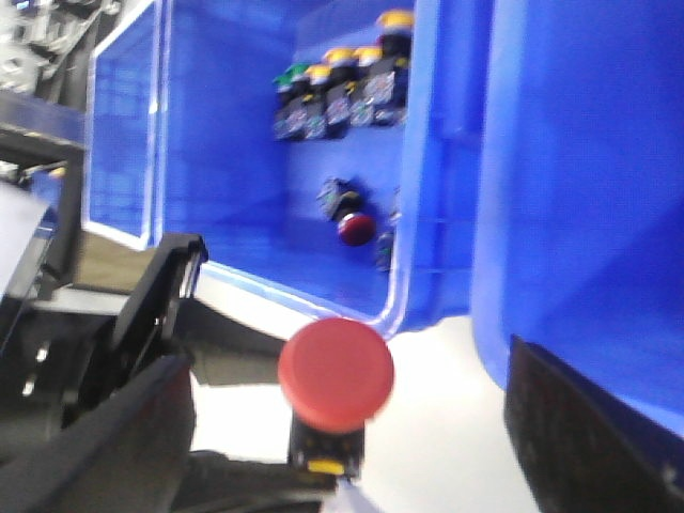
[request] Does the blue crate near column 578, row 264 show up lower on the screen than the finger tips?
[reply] No.
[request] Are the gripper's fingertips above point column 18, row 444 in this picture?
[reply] Yes.
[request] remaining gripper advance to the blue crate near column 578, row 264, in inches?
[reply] 5.0 inches.
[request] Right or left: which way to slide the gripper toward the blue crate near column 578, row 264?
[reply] Right.
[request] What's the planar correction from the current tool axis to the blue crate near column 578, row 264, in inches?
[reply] Right 4.2 inches; down 0.9 inches.
